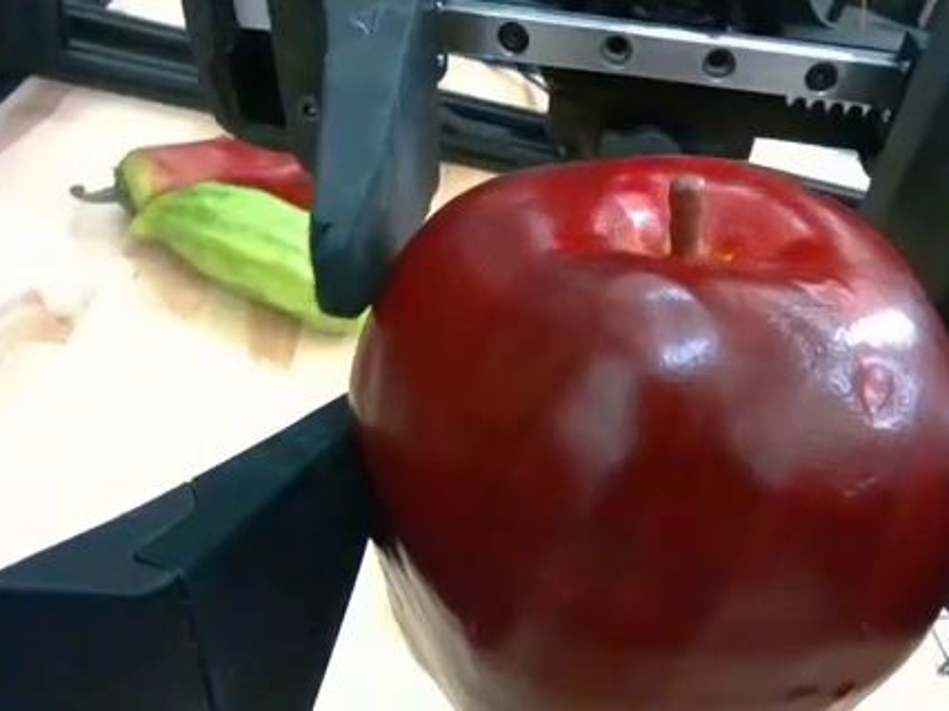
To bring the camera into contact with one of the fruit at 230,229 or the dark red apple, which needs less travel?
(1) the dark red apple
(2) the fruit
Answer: 1
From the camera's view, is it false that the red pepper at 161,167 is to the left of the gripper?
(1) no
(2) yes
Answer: 1
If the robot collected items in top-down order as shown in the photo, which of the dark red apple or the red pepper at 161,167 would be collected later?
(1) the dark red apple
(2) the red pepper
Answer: 1
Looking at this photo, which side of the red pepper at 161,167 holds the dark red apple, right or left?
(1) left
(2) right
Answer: 2
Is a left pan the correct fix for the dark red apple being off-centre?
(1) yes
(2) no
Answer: 2
